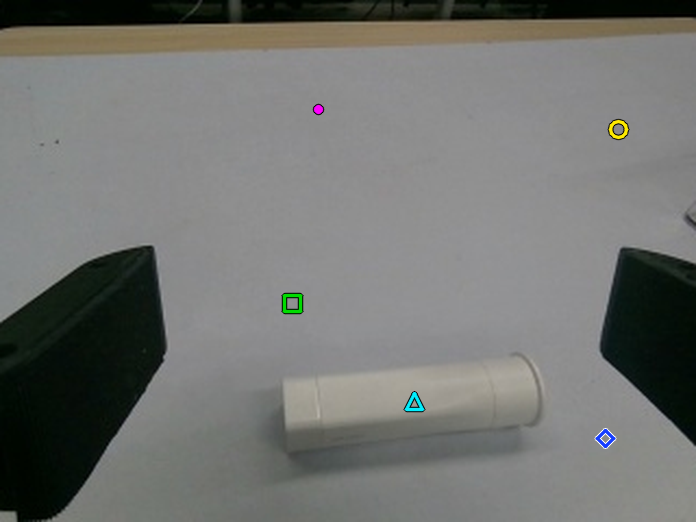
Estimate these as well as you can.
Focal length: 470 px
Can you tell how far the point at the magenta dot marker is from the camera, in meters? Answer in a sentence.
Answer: The depth of the point at the magenta dot marker is 0.310 m.
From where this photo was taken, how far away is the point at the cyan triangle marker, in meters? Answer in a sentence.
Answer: Measured from the camera, the point at the cyan triangle marker is 0.158 m away.
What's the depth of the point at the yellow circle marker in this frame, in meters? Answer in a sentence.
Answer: The point at the yellow circle marker is at a depth of 0.340 m.
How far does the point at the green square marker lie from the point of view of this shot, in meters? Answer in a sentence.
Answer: In camera coordinates, the point at the green square marker has a depth of 0.205 m.
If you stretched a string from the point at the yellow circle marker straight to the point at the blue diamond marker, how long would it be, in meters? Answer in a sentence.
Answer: Measured in 3D, the distance from the point at the yellow circle marker to the point at the blue diamond marker is 0.250 m.
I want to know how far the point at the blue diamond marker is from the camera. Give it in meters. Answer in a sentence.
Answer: The camera sees the point at the blue diamond marker at a depth of 0.180 m.
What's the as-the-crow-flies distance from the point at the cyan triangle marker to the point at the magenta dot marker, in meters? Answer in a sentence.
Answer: The distance from the point at the cyan triangle marker to the point at the magenta dot marker is 0.215 m.
